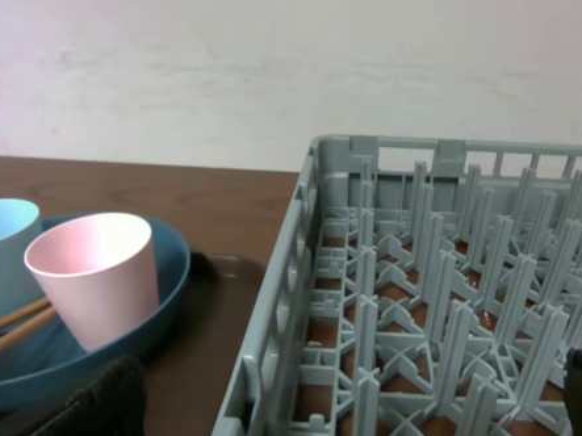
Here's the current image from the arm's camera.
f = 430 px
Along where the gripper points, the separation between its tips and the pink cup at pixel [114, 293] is 15.6cm.
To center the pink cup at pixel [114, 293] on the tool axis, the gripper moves 14.7cm left and 7.4cm down.
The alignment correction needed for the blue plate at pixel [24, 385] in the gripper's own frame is 18.0cm left and 10.4cm down.
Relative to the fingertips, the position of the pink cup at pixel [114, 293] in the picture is higher.
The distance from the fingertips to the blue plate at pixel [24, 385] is 23.4cm.
